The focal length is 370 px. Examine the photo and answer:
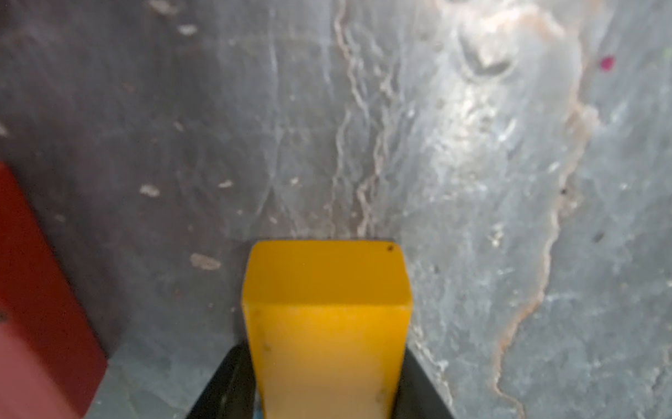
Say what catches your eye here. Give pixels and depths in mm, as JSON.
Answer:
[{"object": "yellow block", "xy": [324, 296], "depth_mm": 68}]

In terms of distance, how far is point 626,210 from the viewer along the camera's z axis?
0.07 metres

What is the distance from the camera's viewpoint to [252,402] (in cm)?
9.3

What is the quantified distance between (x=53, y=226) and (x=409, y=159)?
0.07 meters

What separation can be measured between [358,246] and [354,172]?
0.62 inches

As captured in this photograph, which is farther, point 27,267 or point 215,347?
point 215,347

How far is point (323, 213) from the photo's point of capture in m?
0.07

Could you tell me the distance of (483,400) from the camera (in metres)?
0.11

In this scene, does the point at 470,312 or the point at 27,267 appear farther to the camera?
the point at 470,312

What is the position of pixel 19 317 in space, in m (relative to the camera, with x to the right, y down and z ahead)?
(-0.056, 0.018, 0.066)

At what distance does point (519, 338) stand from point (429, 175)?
0.171ft

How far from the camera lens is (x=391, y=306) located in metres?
0.07

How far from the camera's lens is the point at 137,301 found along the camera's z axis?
81mm

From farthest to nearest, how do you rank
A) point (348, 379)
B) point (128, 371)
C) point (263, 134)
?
point (128, 371) → point (348, 379) → point (263, 134)

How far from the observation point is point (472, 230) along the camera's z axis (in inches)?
2.84

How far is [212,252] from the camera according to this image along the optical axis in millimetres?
73

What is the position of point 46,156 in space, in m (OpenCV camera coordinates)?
(-0.048, -0.008, 0.058)
